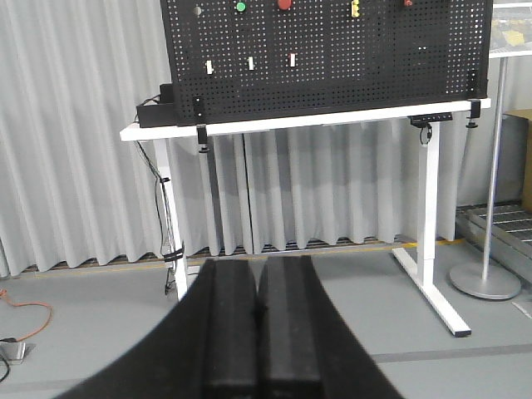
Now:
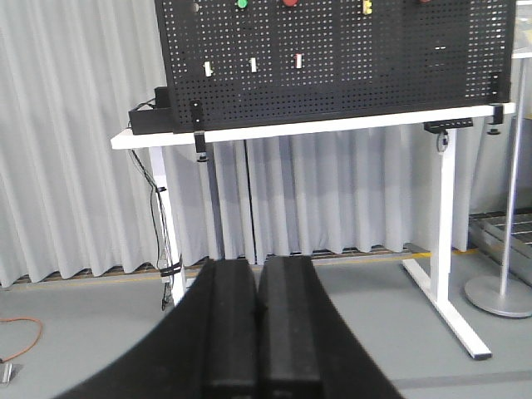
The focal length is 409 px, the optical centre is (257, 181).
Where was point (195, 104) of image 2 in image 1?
[197, 99]
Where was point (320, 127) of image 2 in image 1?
[313, 121]
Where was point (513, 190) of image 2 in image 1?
[493, 182]
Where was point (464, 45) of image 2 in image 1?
[444, 45]
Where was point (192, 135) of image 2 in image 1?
[194, 128]
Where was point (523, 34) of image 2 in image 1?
[502, 35]
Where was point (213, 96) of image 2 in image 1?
[214, 92]
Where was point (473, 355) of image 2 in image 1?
[454, 332]
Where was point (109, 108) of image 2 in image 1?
[114, 104]
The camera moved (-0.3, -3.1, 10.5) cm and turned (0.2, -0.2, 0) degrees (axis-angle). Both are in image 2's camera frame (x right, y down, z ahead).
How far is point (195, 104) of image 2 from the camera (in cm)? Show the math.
Match in image 1: (197, 99)
Lens distortion: small
Without the rotation = (197, 99) rotated by (-0.2, 0.2, 0) degrees = (198, 101)
Disparity in x = 198 − 195 = 3 px, too small to triangulate
Estimated depth ≈ 118.4 cm
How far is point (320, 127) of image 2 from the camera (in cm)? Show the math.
Match in image 1: (313, 121)
Lens distortion: small
Without the rotation = (313, 121) rotated by (-0.2, 0.2, 0) degrees = (314, 122)
Disparity in x = 314 − 320 = -6 px, too small to triangulate
Estimated depth ≈ 118.7 cm
